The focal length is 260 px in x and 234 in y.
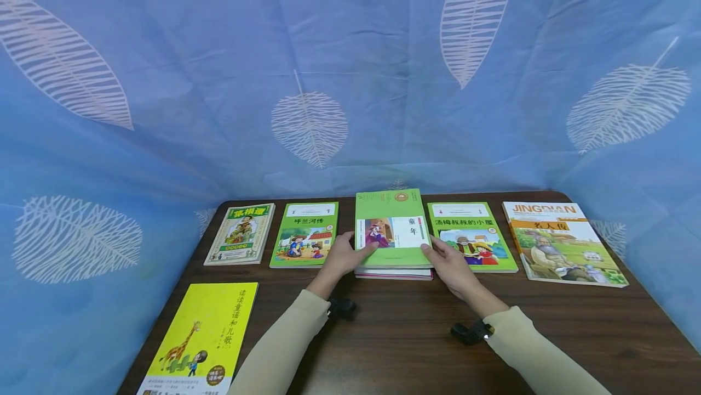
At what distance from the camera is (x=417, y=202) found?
0.656 m

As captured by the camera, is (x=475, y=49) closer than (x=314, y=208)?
Yes

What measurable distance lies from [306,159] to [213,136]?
20.9cm

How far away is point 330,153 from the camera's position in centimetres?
63.1

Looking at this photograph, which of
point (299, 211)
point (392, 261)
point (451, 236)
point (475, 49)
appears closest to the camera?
point (475, 49)

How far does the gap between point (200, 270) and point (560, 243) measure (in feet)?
2.763

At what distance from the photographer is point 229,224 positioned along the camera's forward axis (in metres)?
0.732

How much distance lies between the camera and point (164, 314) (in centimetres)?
56.5

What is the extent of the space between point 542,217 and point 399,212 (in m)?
0.354

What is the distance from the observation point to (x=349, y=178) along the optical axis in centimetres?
72.2

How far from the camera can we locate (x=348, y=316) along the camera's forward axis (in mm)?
533

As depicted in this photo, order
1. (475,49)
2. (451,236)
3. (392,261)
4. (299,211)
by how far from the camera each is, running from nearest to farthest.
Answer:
(475,49)
(392,261)
(451,236)
(299,211)

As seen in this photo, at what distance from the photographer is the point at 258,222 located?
71.9 cm

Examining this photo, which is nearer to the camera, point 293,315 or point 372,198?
point 293,315

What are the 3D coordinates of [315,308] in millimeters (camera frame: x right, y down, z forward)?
(-46, 204, 437)

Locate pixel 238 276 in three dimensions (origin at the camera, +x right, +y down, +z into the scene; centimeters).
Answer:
(-24.7, 20.4, 61.7)

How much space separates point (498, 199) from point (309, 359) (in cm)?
70.0

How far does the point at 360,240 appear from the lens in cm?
59.6

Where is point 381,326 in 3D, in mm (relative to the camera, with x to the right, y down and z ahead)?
(77, 279, 513)

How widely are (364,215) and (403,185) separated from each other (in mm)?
164

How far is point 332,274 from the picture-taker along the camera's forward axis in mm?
478

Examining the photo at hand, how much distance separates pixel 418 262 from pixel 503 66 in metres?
0.432
